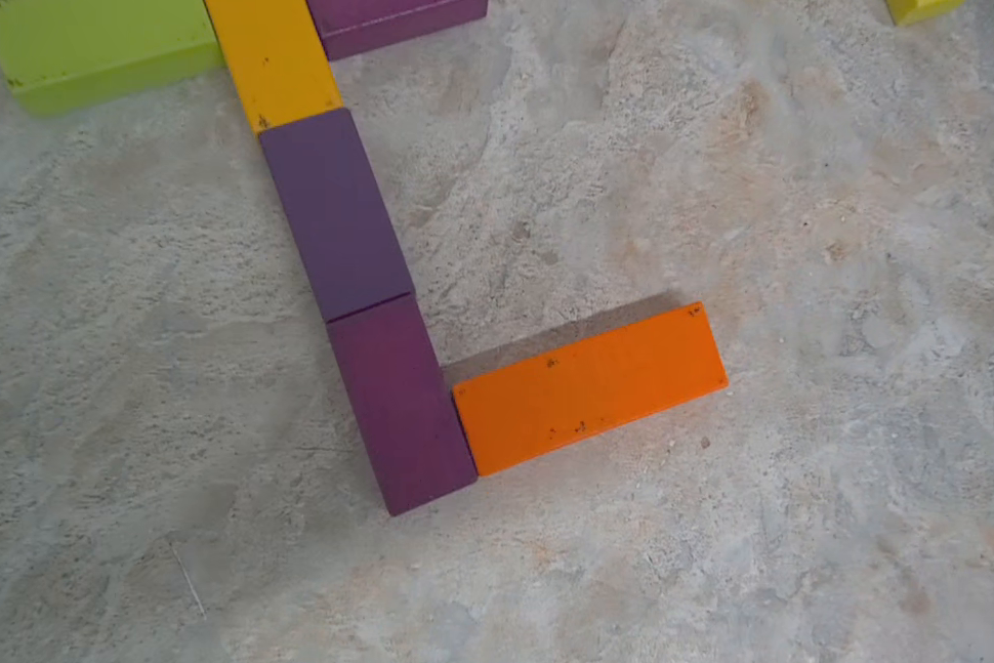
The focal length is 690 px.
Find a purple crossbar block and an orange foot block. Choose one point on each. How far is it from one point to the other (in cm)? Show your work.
Purple crossbar block: at (406, 414), depth ≈ 20.6 cm
Orange foot block: at (631, 372), depth ≈ 21.9 cm
Offset in the image plane ≈ 7.0 cm
Depth offset = 21.9 - 20.6 = 1.3 cm
Straight-line distance = sqrt(offset in the image plane^2 + depth offset^2) = sqrt(7.0^2 + 1.3^2) = 7.1 cm
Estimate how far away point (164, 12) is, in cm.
20.9
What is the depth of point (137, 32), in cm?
20.7
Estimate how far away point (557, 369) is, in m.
0.215
